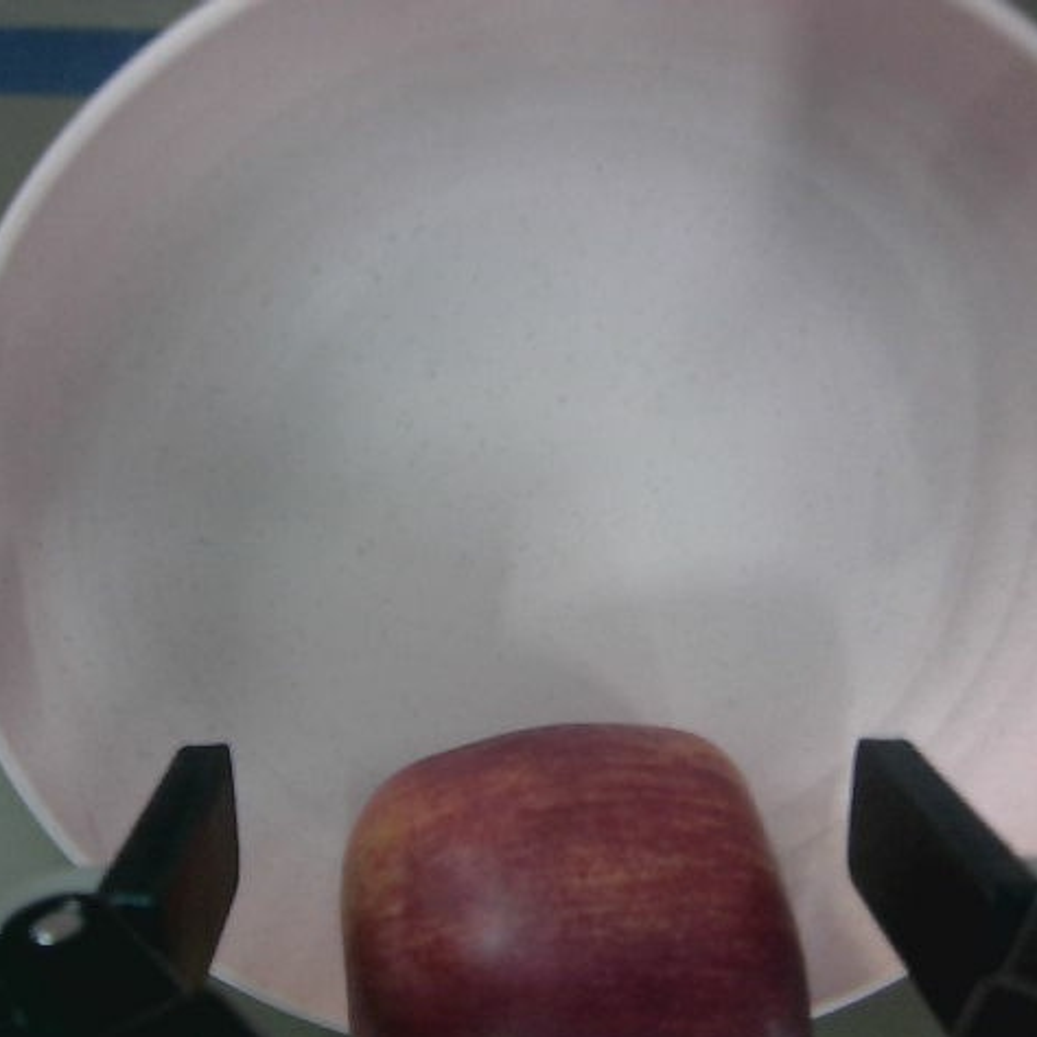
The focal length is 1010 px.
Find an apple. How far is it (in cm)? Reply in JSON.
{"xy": [569, 911], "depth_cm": 11.5}
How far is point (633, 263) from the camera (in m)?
0.15
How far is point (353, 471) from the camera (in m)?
0.17
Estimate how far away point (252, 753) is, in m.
0.19
